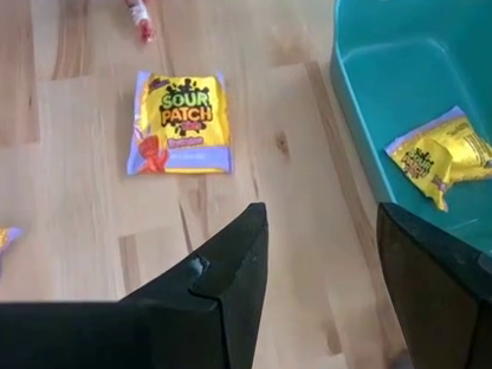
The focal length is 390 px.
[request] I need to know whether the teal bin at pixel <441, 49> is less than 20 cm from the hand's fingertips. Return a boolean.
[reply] false
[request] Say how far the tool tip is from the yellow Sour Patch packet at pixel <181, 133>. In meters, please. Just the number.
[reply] 0.194
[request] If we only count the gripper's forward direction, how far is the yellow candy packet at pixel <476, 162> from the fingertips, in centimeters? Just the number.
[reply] 16.7
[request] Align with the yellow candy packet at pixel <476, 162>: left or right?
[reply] right
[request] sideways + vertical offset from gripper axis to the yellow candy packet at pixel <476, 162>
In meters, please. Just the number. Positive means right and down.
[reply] [0.122, 0.046]
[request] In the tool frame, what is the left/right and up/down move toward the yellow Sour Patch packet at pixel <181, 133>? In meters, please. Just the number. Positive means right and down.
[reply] [-0.093, 0.024]
